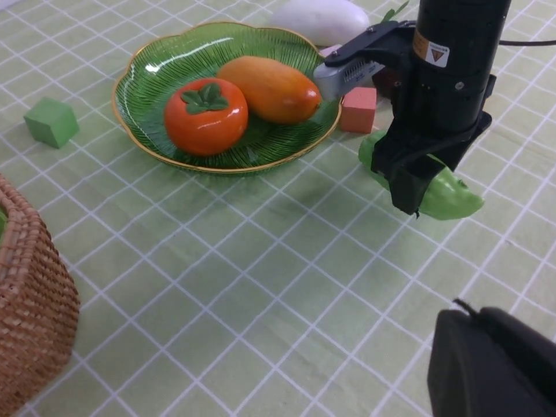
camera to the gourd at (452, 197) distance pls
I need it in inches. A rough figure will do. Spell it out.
sixteen inches
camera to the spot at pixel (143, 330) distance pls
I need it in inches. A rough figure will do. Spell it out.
seventeen inches
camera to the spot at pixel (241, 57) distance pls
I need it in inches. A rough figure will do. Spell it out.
twenty-two inches
